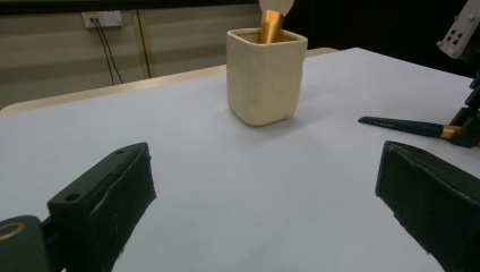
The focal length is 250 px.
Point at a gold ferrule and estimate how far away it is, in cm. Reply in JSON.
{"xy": [272, 17], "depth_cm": 31.5}
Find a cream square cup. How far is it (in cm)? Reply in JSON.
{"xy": [264, 65], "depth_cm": 27.3}
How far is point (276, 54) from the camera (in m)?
0.274
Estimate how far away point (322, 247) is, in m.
0.187
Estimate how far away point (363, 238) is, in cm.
19.5
